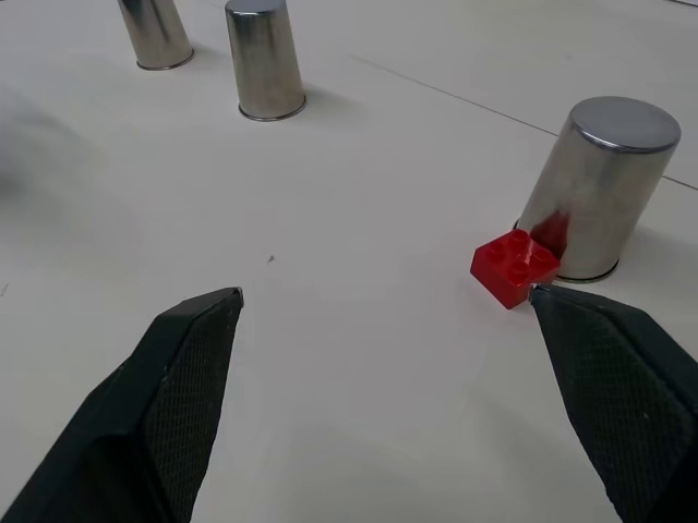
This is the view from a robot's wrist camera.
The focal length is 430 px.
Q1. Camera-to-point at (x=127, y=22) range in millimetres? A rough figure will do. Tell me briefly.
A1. Close to 393 mm.

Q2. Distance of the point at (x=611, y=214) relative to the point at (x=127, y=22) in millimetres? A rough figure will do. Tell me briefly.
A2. Around 427 mm.

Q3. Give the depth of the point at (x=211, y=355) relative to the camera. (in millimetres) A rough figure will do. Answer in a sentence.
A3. The point at (x=211, y=355) sits about 81 mm away.

